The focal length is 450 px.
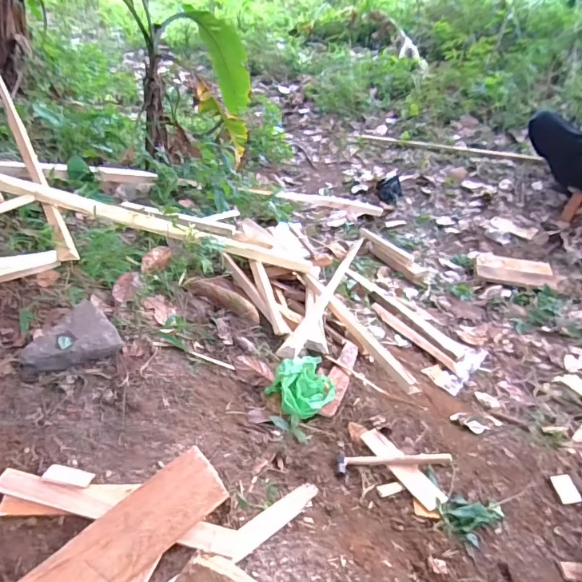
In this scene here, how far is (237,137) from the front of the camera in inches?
79.70

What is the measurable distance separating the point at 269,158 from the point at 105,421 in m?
2.057

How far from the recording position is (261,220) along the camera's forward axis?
1828mm

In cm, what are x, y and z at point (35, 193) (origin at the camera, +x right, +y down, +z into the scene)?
(-63.9, -24.5, 113.3)

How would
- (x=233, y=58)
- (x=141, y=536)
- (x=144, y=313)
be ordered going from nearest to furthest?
(x=141, y=536)
(x=144, y=313)
(x=233, y=58)

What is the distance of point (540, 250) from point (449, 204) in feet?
1.659

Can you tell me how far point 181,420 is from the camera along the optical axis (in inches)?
34.46

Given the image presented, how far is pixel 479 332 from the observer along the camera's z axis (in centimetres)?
158.0

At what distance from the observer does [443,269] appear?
6.329 feet

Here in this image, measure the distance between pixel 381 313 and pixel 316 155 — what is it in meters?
1.554

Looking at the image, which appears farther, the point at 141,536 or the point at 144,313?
the point at 144,313

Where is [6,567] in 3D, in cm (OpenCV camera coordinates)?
(-41.4, 40.2, 65.9)

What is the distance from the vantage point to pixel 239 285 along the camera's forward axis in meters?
1.352

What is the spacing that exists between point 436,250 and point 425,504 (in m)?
1.364

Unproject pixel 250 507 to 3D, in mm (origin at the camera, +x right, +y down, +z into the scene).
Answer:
(-68, 363, 761)

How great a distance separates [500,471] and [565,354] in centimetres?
70.4

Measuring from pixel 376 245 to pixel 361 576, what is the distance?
1.458m

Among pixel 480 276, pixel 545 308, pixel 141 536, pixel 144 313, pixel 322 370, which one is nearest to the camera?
pixel 141 536

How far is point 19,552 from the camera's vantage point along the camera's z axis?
673mm

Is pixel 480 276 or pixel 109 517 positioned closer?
pixel 109 517

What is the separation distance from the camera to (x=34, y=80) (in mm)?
2414

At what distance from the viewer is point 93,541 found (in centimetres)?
67.1

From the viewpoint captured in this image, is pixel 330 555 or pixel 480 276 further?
pixel 480 276
